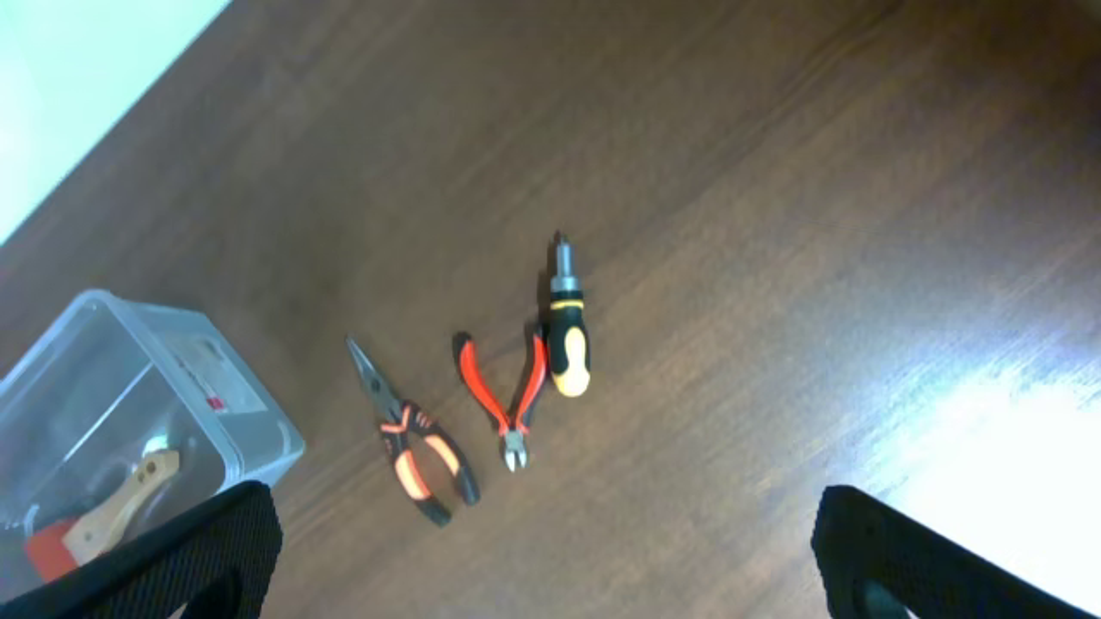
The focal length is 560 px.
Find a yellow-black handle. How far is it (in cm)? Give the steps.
Position in the image: (568, 336)
Opposite edges: (568, 293), (568, 396)
Size in the image = 396 - 293 = 103 px
True size: about 7.4 cm
Distance = focal length * true size / size in the image = 560 * 7.4 / 103 = 40.2 cm
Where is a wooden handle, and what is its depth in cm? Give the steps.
Position in the image: (93, 535)
Opposite edges: (73, 554), (178, 457)
Size in the image = sqrt((178 - 73)^2 + (554 - 457)^2) = 143 px
True size: about 12.5 cm
Distance = focal length * true size / size in the image = 560 * 12.5 / 143 = 49.0 cm
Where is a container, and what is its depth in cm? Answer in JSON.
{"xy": [131, 386], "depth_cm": 50.3}
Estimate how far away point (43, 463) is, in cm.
49.4
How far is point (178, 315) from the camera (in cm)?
45.0
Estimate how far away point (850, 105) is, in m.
0.397
